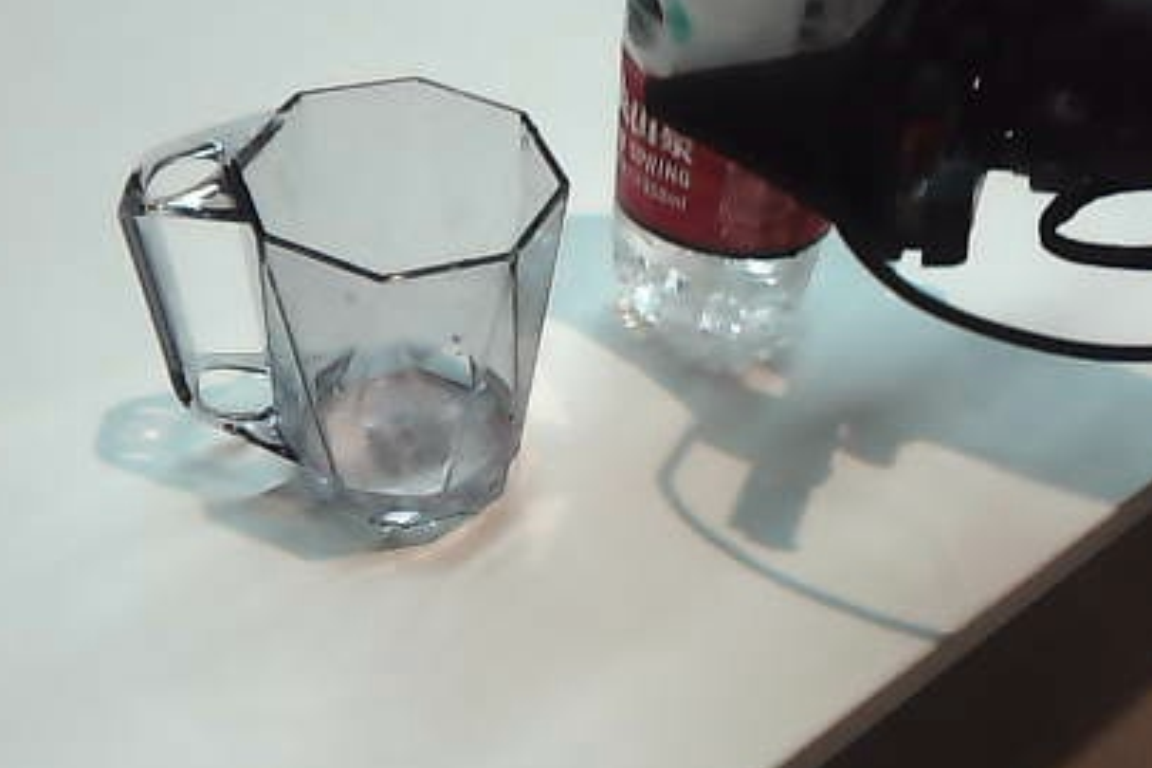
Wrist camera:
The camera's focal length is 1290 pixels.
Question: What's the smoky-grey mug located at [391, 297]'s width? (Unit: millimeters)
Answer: Probably around 106 mm.

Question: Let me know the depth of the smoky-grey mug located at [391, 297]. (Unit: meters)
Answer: I'd say 0.293 m.

